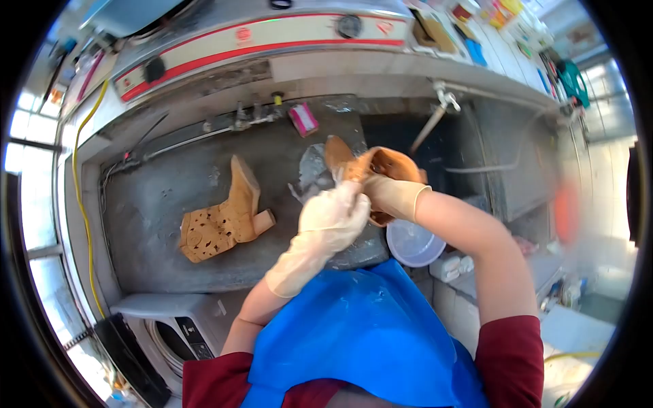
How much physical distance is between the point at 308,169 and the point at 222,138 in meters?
0.334

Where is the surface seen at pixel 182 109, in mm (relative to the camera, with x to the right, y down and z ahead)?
(-447, -269, 505)

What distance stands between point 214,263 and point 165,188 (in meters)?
0.344

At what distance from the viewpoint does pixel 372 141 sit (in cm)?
140.0

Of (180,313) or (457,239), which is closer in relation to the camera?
(457,239)

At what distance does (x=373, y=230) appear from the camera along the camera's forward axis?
0.685m

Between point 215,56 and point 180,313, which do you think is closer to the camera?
point 215,56

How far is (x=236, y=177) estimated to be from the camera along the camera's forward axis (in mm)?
571

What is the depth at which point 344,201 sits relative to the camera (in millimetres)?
271

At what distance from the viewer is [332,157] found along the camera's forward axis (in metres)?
0.630

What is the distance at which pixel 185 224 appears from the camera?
0.601 meters

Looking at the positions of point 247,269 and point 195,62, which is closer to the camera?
point 195,62

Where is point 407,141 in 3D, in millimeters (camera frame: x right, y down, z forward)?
(496, -326, 1162)

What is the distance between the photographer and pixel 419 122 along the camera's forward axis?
96.4cm

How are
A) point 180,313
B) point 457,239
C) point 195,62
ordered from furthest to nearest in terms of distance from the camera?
point 180,313
point 195,62
point 457,239

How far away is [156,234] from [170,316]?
0.339 m

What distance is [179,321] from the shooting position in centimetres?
45.4

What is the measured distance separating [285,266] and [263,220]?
323mm

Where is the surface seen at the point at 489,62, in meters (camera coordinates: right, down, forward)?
(0.553, -0.448, 0.426)

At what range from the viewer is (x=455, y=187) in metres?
1.012

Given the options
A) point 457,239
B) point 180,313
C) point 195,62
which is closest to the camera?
point 457,239

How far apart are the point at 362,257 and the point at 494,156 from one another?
0.817 m

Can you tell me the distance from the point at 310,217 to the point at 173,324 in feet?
2.018
